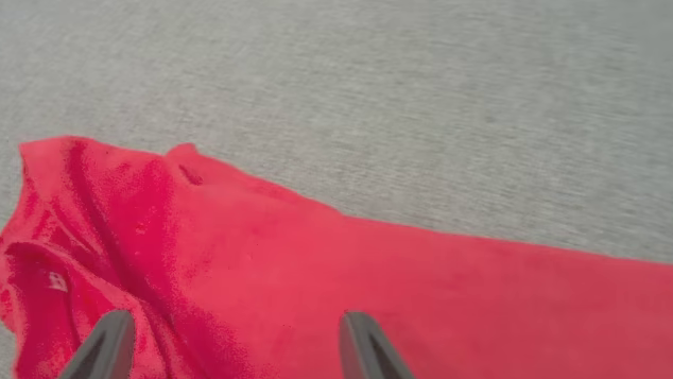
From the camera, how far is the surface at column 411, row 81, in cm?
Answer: 24.1 cm
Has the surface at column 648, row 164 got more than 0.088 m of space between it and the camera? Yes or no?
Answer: yes
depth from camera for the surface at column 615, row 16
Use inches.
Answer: 10.5 in
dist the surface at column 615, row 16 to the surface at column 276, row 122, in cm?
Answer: 15.9 cm
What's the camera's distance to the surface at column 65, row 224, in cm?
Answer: 14.5 cm
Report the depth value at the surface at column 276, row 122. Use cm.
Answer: 23.0 cm
